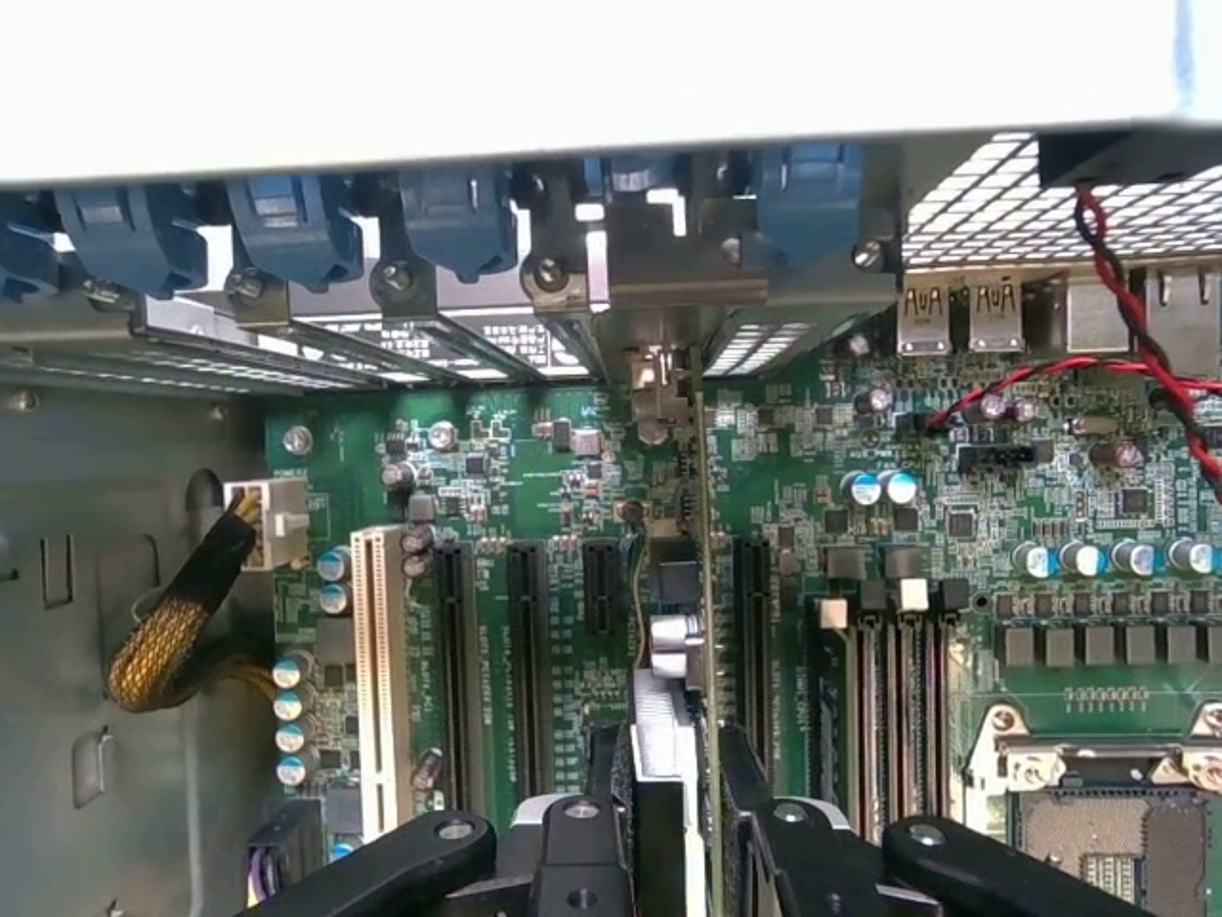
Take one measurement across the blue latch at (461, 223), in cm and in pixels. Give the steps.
Real span ~ 1.2 cm
Opposite edges: (408, 230), (512, 218)
Span in pixels = sqrt((512 - 408)**2 + (230 - 218)**2) = 105 px
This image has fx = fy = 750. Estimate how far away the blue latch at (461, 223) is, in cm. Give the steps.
Depth = focal length * real span / span in pixels = 750 * 1.2 / 105 = 8.6 cm
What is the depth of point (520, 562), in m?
0.20
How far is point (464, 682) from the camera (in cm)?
21.2
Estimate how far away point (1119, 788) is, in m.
0.20
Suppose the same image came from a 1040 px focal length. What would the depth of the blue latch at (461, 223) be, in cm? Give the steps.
Depth = focal length * real span / span in pixels = 1040 * 1.2 / 105 = 11.9 cm
